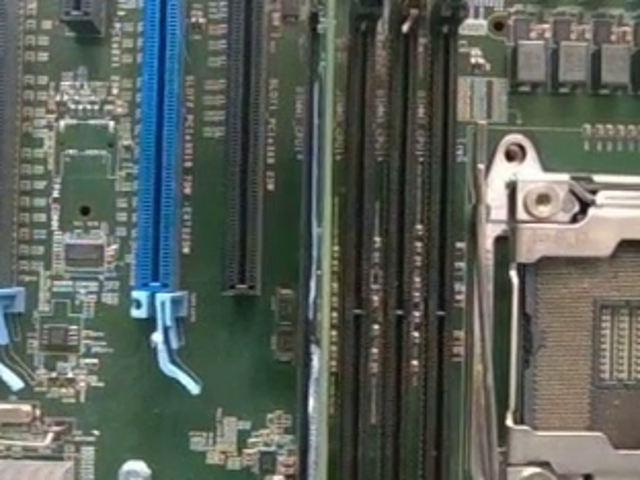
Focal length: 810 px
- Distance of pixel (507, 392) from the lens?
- Roughly 0.200 m from the viewpoint.
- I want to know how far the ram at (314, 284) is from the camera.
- Around 0.185 m.
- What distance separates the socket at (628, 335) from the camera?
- 0.203 m.
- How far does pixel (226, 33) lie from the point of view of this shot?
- 0.205 m or so.
